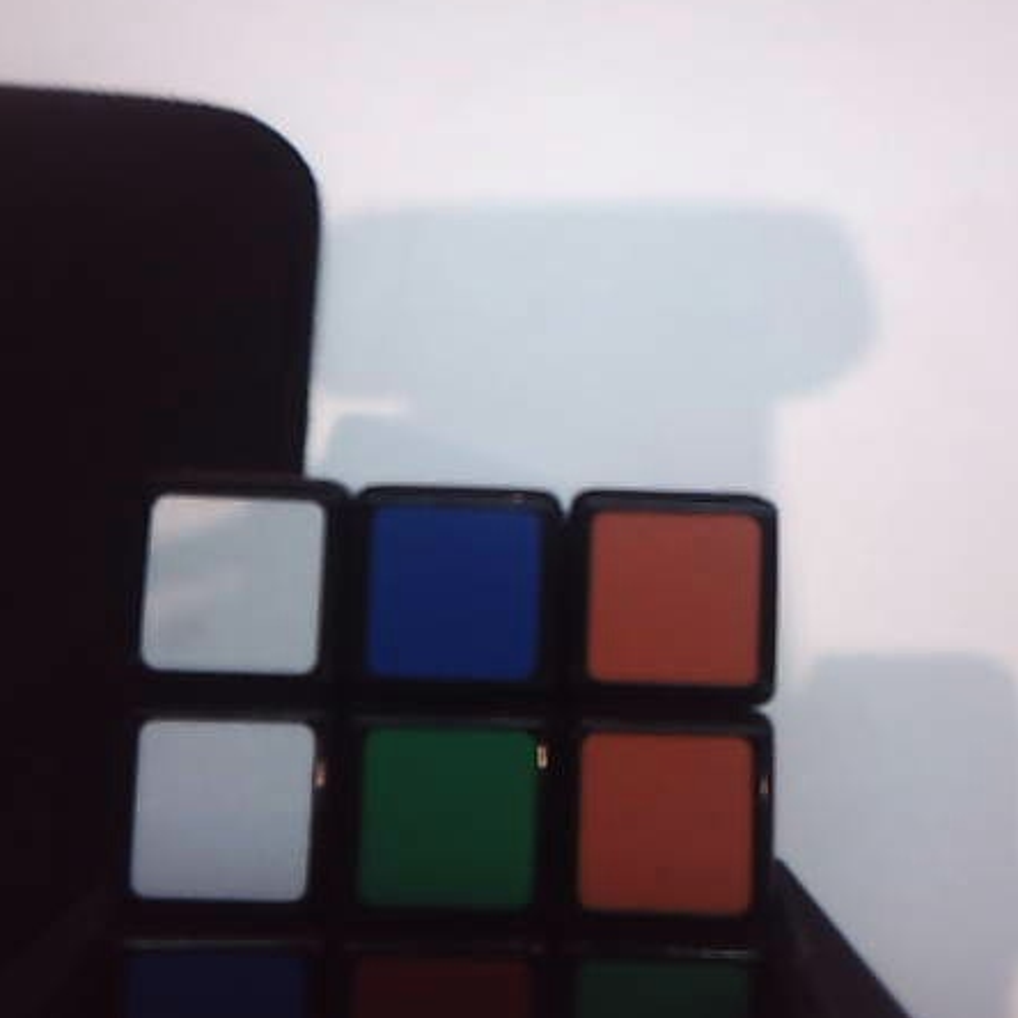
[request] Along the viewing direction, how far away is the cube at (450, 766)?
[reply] 9.5 cm
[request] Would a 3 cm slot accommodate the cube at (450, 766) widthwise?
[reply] yes
